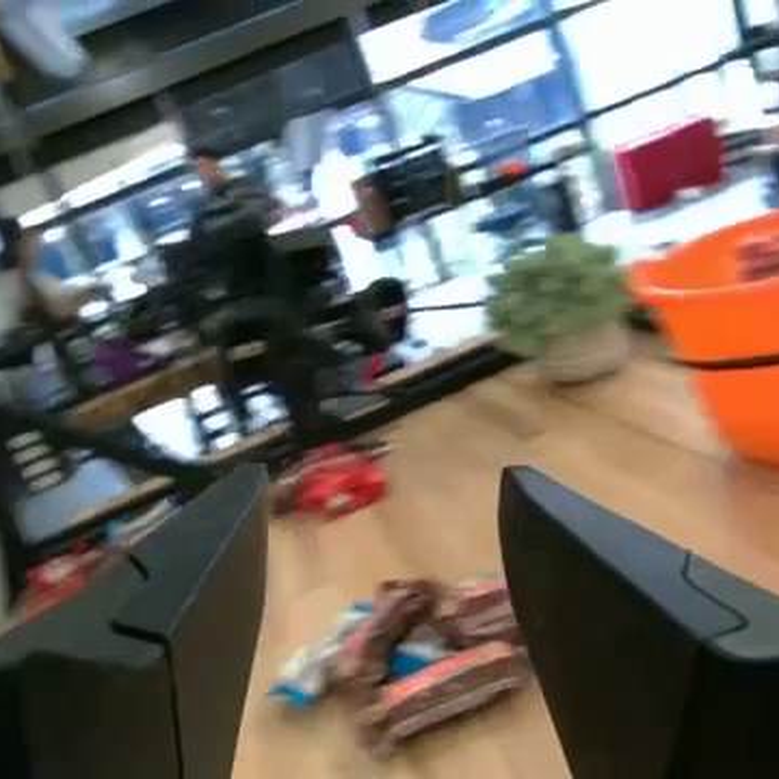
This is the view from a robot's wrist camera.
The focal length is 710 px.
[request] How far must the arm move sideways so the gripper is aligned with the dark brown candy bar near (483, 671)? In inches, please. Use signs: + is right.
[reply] 2.5
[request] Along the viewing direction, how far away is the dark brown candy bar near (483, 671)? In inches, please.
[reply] 13.8
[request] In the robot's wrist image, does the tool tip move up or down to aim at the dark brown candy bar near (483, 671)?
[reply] down
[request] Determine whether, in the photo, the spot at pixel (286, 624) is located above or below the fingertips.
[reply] below
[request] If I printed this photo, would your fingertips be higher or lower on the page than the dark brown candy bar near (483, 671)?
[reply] higher
